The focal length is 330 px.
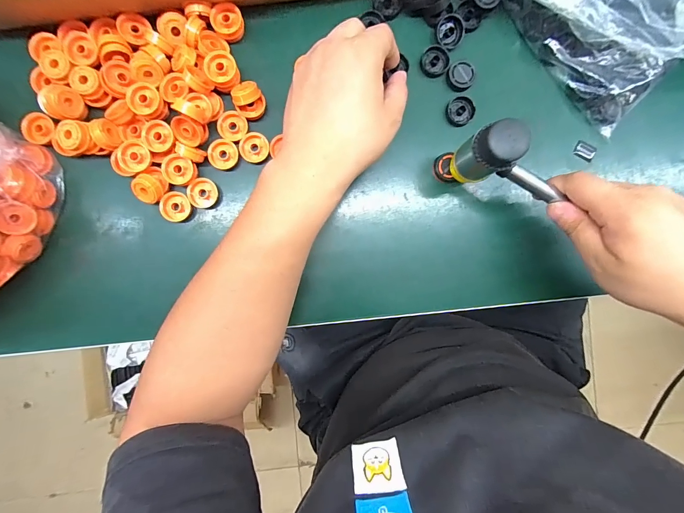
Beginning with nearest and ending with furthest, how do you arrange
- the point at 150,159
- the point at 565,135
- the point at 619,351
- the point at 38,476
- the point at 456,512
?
the point at 456,512 → the point at 150,159 → the point at 565,135 → the point at 619,351 → the point at 38,476

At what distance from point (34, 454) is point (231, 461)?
1.379 metres

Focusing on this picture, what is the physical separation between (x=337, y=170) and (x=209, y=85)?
149mm

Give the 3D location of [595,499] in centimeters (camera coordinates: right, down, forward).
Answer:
(16.3, 15.6, 21.4)

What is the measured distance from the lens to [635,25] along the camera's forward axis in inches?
10.47

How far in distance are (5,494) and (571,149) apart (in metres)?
1.879

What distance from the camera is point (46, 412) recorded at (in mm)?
1076

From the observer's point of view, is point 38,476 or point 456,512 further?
point 38,476

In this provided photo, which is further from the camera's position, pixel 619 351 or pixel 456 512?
pixel 619 351

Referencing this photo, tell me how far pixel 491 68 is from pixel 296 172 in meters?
0.227

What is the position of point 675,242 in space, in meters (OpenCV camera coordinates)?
(0.208, -0.009, 0.207)

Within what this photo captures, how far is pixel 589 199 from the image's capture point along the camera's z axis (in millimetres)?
237

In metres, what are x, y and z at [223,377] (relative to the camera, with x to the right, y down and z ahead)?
(-0.085, 0.087, 0.240)

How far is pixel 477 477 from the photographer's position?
0.237 metres

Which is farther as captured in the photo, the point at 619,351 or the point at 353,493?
the point at 619,351

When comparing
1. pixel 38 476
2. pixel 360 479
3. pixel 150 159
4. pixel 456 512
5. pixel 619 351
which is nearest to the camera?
pixel 456 512

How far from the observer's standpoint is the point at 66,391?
111.4cm

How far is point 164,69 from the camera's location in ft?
0.913

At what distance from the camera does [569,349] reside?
1.597 feet

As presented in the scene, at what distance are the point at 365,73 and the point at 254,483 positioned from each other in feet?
1.013

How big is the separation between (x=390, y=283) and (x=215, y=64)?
0.794 ft

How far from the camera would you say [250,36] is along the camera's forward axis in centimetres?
29.6

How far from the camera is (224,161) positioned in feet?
0.967
